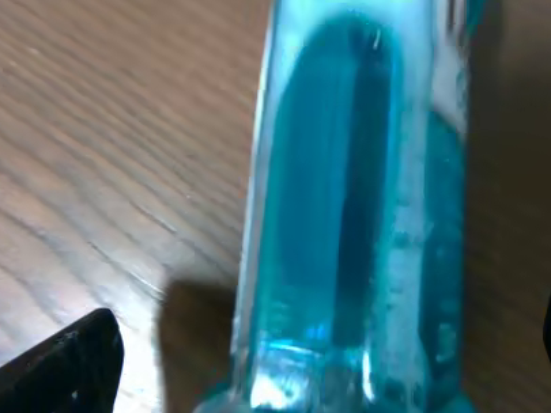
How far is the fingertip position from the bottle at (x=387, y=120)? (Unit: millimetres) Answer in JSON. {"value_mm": 52}
